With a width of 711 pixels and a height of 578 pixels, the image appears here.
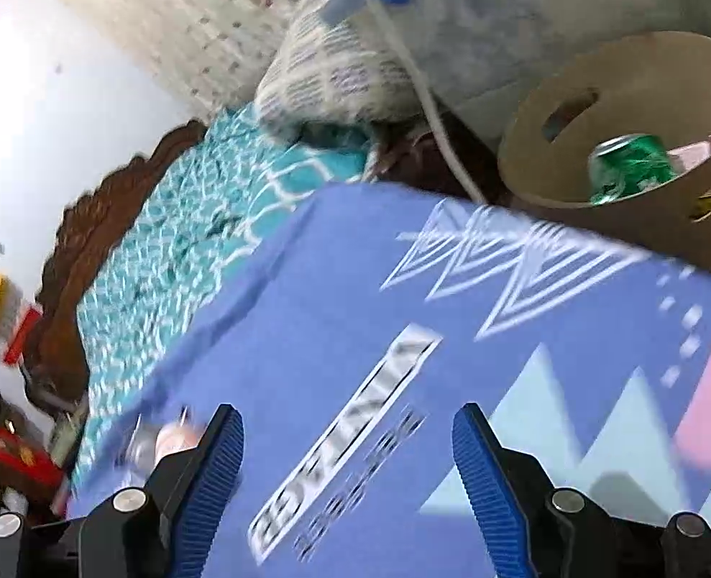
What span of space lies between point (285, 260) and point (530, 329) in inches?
15.81

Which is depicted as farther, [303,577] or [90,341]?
[90,341]

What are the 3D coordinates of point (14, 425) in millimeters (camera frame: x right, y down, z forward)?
(-1858, 721, 1805)

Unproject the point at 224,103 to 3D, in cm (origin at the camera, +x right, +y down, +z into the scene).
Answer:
(-71.5, -103.0, 223.0)

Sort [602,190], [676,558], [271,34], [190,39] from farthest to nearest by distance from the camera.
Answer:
[190,39], [271,34], [602,190], [676,558]

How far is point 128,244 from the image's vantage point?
6.706 ft

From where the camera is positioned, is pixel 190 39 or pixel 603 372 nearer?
pixel 603 372

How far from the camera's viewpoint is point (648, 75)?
313 millimetres

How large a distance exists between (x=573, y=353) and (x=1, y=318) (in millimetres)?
2609

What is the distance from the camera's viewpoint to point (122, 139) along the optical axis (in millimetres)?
2162

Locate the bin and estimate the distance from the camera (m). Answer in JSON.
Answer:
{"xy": [634, 136], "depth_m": 0.291}

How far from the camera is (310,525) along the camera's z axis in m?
0.236

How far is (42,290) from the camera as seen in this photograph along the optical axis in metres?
1.943

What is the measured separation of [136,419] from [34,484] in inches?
67.61

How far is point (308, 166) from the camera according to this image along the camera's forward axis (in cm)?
77.8

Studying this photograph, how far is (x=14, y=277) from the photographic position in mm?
1877

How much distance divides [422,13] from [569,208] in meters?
0.314

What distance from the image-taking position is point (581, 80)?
1.175 ft
